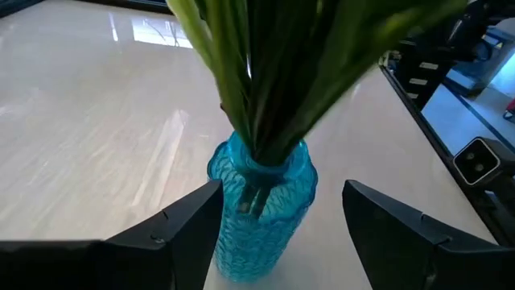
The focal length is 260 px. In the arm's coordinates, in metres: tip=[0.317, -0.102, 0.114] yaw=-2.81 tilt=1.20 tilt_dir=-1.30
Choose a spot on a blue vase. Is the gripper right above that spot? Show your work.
Blue vase: pixel (259, 211)
Spot straight below the gripper: (283, 193)
Offset right in the picture ~ -0.008 m
Offset up in the picture ~ -0.002 m
Picture right, in the arm's axes = (cos(yaw), sin(yaw)) = (cos(-2.81), sin(-2.81)) = (-0.946, -0.326)
Picture up, in the arm's axes = (-sin(yaw), cos(yaw)) = (0.326, -0.946)
Move = offset right * picture right + offset up * picture up = -0.008 * (-0.946, -0.326) + (-0.002) * (0.326, -0.946) = (0.007, 0.005) m
Target = tip + move = (0.317, -0.102) + (0.007, 0.005) = (0.324, -0.097) m
Length of the move = sqrt(0.007**2 + 0.005**2) = 0.009 m
Lined up (within 0.02 m)? 0.009 < 0.02, so yes
